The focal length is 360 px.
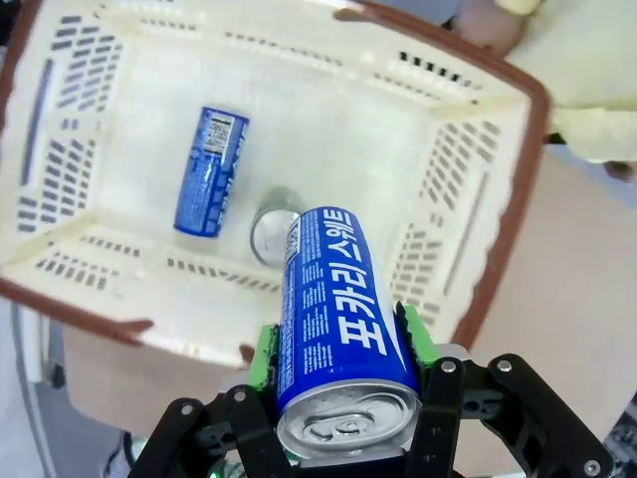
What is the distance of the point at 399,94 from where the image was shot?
0.365 meters

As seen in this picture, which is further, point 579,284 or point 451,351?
point 579,284

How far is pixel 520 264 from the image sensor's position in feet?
1.511

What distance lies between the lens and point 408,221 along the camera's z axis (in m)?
0.394

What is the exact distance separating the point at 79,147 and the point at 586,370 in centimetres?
86.7

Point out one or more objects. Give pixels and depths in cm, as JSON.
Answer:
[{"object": "open Shopping basket", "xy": [518, 199], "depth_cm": 22.0}, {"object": "upright silver-topped can", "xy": [270, 232], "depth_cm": 36.7}]

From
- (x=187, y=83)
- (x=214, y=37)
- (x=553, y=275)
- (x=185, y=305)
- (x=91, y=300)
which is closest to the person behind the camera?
(x=91, y=300)

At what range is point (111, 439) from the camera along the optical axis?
134.8 cm

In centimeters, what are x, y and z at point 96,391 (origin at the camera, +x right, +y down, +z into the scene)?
(-35.3, 20.9, 44.6)

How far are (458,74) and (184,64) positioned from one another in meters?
0.289

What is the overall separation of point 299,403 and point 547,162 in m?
0.489

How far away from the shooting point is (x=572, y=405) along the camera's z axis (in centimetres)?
56.9

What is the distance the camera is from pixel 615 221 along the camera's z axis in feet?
1.531

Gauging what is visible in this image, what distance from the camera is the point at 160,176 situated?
0.374 metres

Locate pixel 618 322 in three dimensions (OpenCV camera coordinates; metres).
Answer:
(0.568, 0.129, 0.524)

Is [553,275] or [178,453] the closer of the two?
[178,453]

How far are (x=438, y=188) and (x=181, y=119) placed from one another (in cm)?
28.6

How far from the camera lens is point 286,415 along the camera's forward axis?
0.329ft
